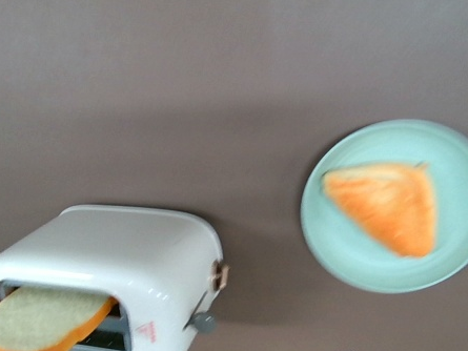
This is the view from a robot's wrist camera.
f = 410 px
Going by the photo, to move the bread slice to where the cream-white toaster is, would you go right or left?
Right

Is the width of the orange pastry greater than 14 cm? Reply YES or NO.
NO

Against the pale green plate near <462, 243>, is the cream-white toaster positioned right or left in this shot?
Left

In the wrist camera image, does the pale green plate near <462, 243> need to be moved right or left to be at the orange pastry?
Left

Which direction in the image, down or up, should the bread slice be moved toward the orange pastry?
Up

